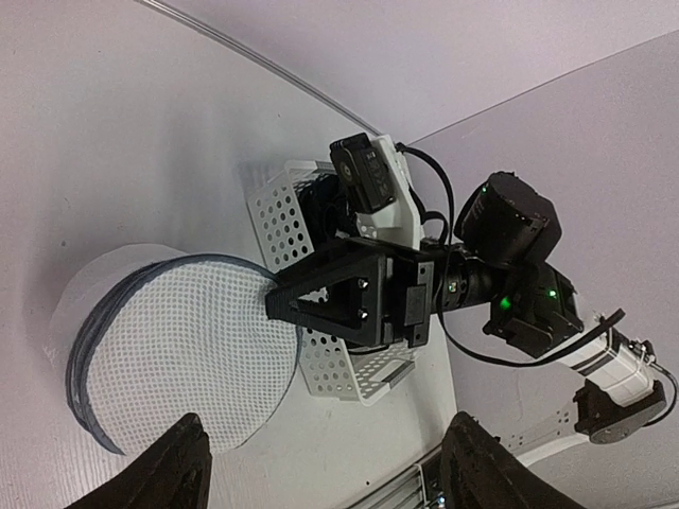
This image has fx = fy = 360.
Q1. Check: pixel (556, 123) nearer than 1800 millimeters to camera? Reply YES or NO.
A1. YES

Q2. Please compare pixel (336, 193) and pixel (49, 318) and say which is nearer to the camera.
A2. pixel (49, 318)

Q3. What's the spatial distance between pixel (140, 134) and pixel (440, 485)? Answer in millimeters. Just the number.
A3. 724

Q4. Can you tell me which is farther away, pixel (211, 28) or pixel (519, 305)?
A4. pixel (211, 28)

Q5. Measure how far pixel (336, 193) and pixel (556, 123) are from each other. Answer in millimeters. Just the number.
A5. 625

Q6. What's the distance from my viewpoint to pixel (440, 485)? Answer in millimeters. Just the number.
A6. 548

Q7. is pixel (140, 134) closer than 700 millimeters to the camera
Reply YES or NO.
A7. YES

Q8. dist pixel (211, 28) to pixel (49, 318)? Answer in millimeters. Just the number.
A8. 510

